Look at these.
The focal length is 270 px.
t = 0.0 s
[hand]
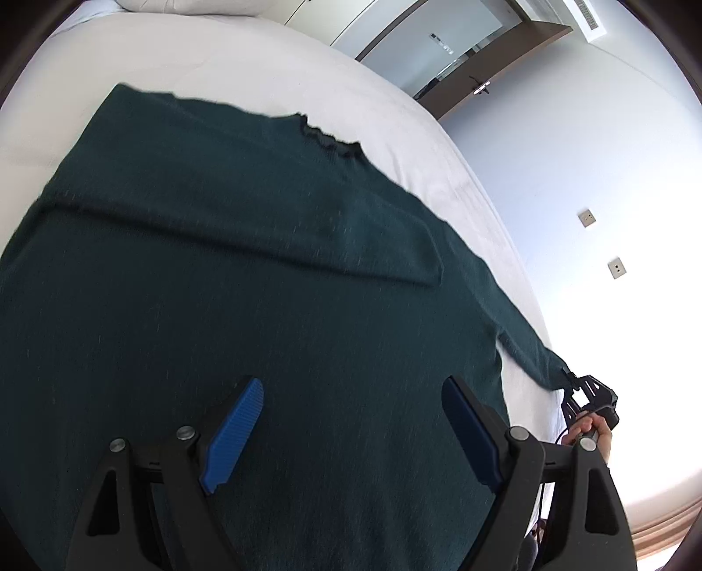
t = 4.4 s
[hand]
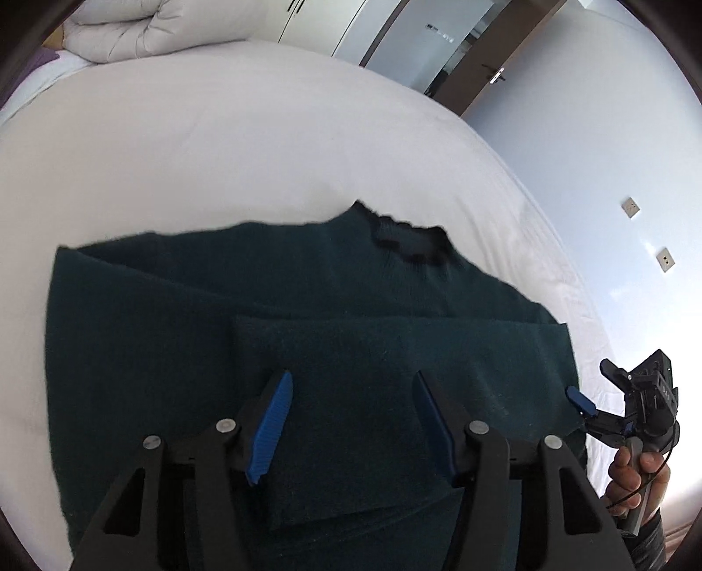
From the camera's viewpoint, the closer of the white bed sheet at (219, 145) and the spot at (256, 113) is the white bed sheet at (219, 145).
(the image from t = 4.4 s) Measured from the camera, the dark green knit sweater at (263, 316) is 13.0 centimeters away.
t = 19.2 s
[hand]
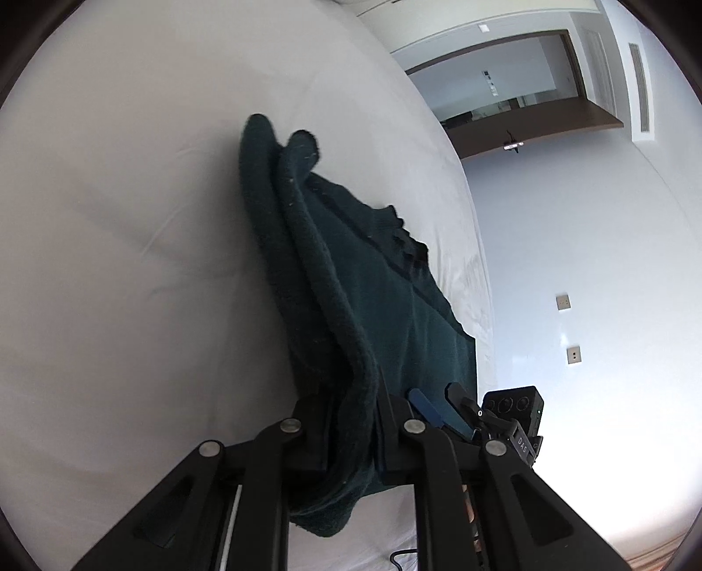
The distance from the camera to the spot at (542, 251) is 143.9 centimeters.
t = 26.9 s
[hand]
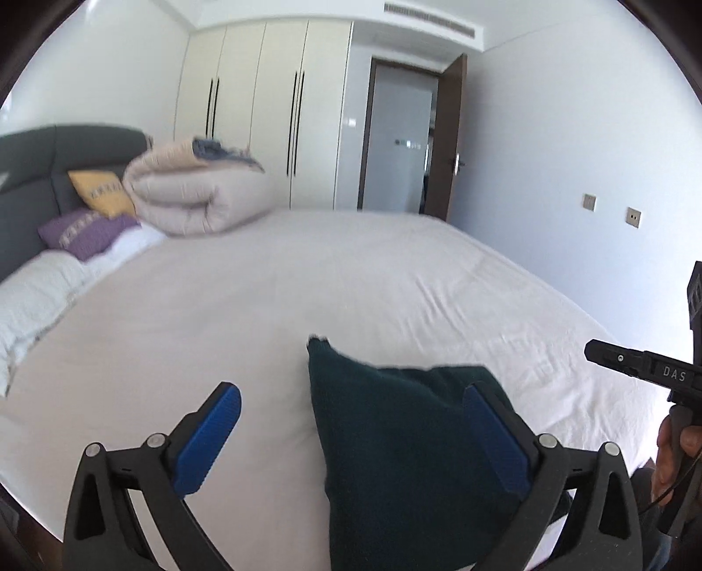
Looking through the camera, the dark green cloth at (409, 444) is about 24.0 centimeters away.
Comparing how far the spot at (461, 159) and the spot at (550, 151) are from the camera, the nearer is the spot at (550, 151).
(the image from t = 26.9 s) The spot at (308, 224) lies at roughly 117.4 centimeters from the camera.
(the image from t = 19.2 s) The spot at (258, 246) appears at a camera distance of 17.0 centimeters.
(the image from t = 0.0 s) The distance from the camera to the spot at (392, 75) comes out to 239.9 centimeters.
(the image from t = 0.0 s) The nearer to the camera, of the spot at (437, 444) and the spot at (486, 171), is the spot at (437, 444).
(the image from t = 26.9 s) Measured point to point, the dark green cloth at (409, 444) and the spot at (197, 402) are 26.0 centimeters apart.
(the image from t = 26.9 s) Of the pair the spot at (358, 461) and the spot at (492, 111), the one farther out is the spot at (492, 111).
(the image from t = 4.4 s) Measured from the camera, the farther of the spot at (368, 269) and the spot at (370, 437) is the spot at (368, 269).
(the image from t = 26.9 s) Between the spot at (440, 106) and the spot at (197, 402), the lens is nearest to the spot at (197, 402).
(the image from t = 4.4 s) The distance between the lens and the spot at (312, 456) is 10.3 centimeters.
